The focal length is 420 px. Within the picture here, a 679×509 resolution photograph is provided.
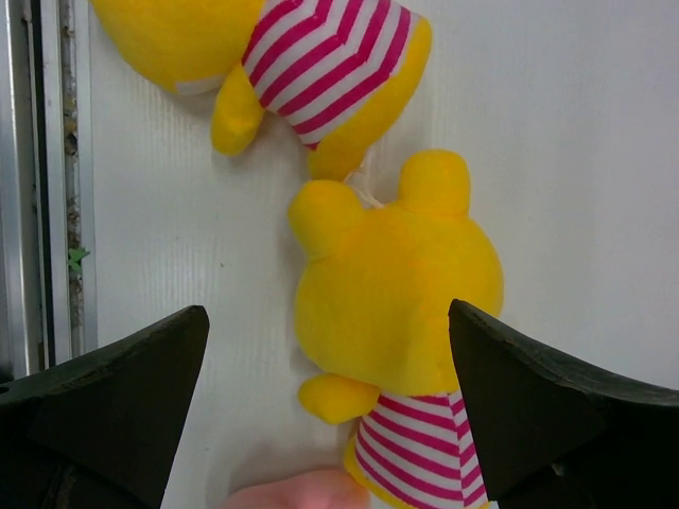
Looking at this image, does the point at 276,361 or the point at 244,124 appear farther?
the point at 276,361

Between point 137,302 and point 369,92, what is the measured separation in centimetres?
19.4

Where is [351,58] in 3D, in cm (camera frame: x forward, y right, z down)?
(18.4, 0.4, -8.8)

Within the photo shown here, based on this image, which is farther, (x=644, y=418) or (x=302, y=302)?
(x=302, y=302)

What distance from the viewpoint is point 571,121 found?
0.281m

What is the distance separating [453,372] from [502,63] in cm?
20.1

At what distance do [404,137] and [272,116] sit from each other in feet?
0.280

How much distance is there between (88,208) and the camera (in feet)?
0.846

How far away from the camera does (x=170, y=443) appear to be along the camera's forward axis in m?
0.116

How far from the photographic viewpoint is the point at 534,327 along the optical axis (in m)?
0.295

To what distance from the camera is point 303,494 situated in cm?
25.0

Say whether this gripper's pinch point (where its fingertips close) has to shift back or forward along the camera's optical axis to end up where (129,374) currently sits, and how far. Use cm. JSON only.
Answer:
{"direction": "back", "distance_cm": 5.4}

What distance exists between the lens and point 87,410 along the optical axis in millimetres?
79

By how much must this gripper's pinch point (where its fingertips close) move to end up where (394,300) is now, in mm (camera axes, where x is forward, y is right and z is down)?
(48, 30, 1)

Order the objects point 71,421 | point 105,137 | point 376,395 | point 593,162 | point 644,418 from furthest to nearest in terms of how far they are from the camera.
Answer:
point 593,162 > point 105,137 > point 376,395 > point 71,421 > point 644,418

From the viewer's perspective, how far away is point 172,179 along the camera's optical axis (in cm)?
26.1

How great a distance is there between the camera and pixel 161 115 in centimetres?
25.6

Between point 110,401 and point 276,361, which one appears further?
point 276,361

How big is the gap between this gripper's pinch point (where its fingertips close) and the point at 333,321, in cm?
6.0

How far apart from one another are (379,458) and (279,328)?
3.98 inches

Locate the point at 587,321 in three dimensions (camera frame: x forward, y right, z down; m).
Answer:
(0.299, 0.177, 0.046)

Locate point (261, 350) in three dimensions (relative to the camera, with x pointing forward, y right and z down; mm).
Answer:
(278, -53, 61)

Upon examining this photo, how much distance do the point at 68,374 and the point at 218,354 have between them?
197mm

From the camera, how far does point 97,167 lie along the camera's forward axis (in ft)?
0.839

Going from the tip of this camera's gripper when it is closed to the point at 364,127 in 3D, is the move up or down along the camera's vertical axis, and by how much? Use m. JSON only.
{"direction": "up", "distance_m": 0.080}

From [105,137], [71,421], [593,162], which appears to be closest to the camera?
[71,421]

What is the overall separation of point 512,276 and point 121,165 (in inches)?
10.47
